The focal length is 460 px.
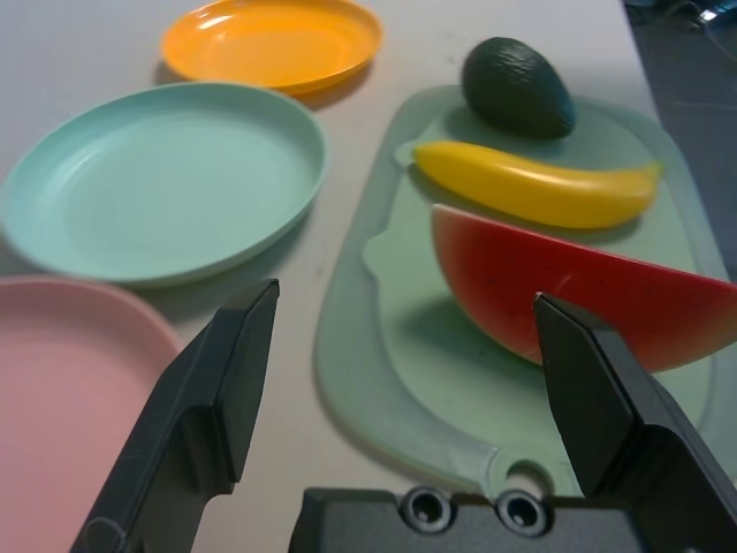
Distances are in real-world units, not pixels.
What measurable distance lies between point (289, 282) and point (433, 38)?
1.072ft

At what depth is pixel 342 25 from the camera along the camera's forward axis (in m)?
0.44

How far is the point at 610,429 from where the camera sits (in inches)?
3.34

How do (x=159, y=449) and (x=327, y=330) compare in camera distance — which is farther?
(x=327, y=330)

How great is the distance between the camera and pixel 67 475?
0.18m

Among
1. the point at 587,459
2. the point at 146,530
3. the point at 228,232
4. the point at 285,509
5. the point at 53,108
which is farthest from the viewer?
the point at 53,108

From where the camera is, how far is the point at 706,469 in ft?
0.23

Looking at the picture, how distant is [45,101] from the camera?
1.220 ft

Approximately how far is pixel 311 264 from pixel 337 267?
0.02 m

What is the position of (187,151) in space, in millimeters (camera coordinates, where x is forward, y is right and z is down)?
(311, -125, -88)

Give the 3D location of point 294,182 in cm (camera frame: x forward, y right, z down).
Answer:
(28.9, -4.7, -6.1)

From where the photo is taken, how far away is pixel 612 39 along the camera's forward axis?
433 millimetres

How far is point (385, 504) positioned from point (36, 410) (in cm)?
20.6

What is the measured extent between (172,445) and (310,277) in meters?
0.18

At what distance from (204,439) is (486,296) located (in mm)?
131

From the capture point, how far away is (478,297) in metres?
0.19

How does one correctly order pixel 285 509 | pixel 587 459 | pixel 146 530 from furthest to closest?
pixel 285 509
pixel 587 459
pixel 146 530

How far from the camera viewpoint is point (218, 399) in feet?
0.26

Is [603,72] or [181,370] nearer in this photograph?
[181,370]

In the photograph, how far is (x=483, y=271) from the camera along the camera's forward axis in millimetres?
182

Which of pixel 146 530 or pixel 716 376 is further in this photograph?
pixel 716 376

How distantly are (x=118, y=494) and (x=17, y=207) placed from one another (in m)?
0.26

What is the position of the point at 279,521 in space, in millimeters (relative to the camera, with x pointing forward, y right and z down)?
(175, -35, 94)
